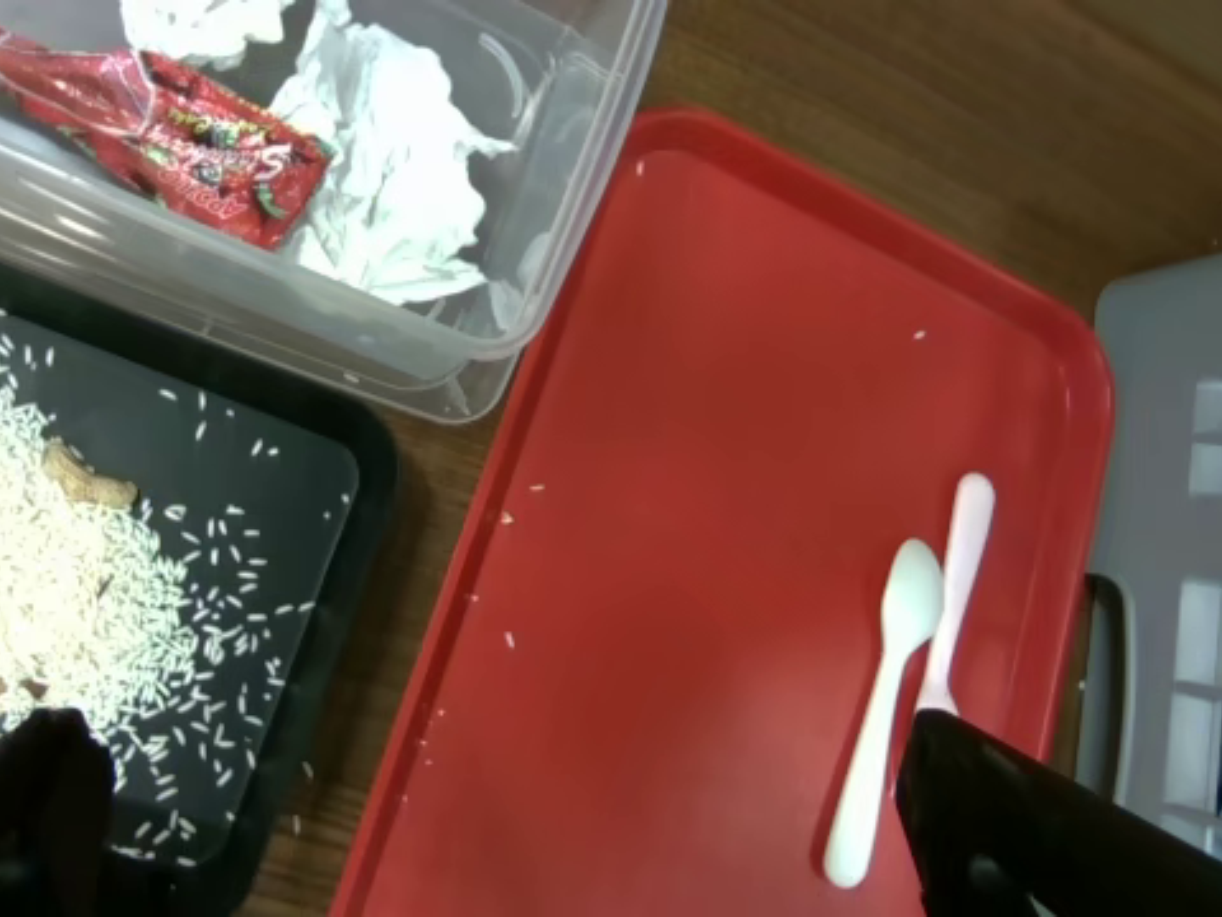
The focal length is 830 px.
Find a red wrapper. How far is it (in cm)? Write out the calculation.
Position in the image: (184, 141)
Edges: (100, 158), (157, 56)
Size in the image = sqrt((157 - 100)^2 + (158 - 56)^2) = 117 px
Physical size ≈ 4.4 cm
Depth = focal length * physical size / size in the image = 830 * 4.4 / 117 = 31.2 cm
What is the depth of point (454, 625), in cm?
32.5
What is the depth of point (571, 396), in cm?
35.3
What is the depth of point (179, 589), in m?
0.30
